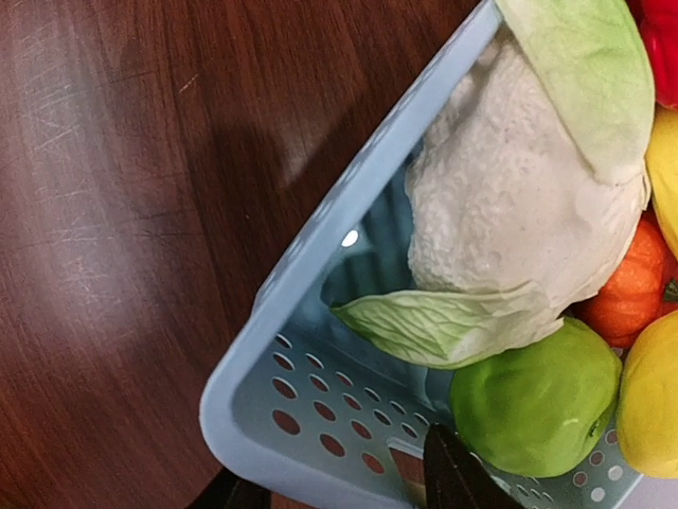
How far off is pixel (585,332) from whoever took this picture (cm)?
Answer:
Looks like 12.1cm.
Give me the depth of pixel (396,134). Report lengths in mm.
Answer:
About 60mm from the camera.
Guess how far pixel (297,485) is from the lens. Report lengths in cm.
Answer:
The depth is 6.7cm.
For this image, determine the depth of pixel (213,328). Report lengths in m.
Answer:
It's 0.141m away.
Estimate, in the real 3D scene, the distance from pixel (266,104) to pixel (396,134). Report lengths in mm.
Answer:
approx 90mm
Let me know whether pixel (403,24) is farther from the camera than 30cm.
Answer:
no
